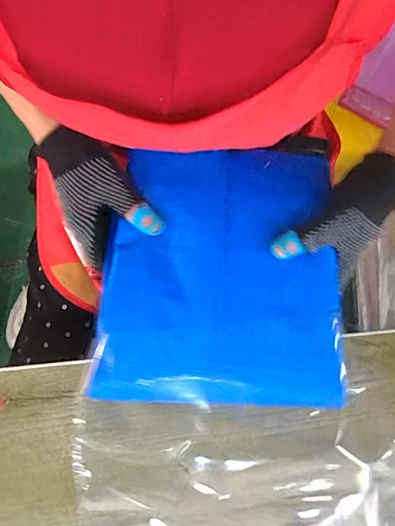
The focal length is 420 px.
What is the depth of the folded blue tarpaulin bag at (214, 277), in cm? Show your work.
Edges: (100, 297), (340, 297)
Actual size ≈ 19.8 cm
Size in pixels = 340 − 100 = 240 px
Depth = focal length × actual size / size in pixels = 420 × 19.8 / 240 = 34.6 cm
